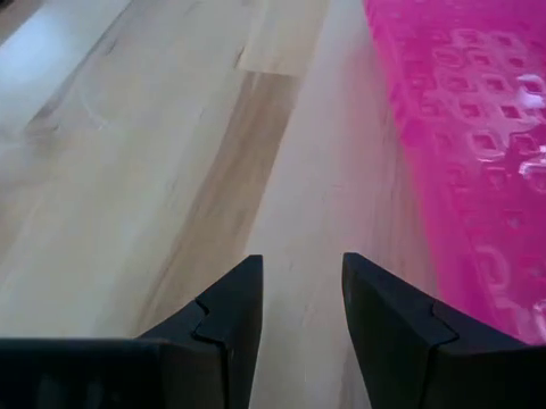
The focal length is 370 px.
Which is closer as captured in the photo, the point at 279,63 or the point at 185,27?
the point at 279,63

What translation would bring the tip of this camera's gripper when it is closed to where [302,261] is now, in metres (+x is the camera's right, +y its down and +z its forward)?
(0.001, 0.001, 0.028)

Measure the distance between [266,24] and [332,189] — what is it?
13.0 cm

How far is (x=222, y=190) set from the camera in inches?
6.24

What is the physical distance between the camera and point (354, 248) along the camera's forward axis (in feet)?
0.455

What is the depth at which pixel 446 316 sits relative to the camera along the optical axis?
6.7 centimetres

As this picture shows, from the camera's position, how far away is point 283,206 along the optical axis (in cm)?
15.1

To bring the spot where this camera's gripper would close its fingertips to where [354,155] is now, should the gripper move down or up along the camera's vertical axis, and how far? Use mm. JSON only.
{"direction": "up", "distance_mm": 42}

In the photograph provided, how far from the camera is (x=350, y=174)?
0.158 meters

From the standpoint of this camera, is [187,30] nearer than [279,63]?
No

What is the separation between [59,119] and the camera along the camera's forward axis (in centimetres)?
19.1

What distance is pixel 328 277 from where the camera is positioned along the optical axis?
0.133m

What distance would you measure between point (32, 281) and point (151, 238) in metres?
0.049

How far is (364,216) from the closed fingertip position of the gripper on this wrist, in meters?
0.048

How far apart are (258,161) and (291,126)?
1.02 inches

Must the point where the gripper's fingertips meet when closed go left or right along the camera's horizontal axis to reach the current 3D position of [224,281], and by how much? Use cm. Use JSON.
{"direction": "left", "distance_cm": 2.1}

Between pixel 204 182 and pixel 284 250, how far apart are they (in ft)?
0.159

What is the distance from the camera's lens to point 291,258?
0.454 feet

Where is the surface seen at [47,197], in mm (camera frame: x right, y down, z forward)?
(-101, -3, 164)

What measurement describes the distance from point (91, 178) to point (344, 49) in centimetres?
14.9

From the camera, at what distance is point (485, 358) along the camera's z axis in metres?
0.046

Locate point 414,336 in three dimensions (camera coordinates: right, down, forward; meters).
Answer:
(0.024, 0.023, 0.063)

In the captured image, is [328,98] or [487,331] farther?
[328,98]

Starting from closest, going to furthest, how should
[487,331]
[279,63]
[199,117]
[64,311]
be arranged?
[487,331]
[64,311]
[199,117]
[279,63]

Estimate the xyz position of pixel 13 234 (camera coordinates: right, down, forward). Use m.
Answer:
(-0.111, 0.013, 0.155)

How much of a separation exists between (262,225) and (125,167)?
71mm

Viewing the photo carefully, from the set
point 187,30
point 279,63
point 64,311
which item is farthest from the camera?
point 187,30
